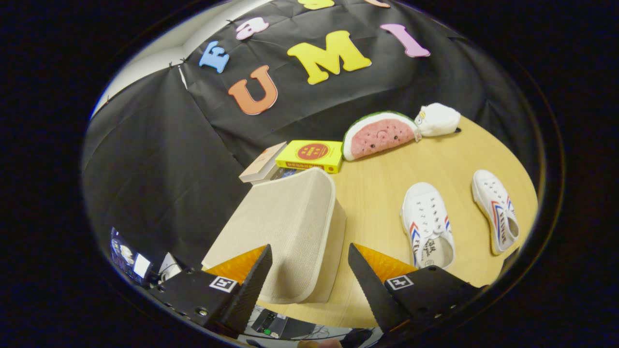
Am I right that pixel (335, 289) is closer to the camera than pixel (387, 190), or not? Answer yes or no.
Yes

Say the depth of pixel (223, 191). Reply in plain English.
Roughly 96.2 cm.

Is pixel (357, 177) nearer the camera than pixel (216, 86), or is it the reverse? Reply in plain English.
Pixel (357, 177) sits closer.

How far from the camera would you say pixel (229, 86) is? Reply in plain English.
Maybe 74.2 cm.

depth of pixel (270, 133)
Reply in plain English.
It's roughly 90.6 cm from the lens.

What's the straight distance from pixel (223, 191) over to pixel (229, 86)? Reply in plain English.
roughly 83.2 cm

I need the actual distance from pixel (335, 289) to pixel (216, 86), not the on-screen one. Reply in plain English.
Roughly 132.0 cm in a straight line.

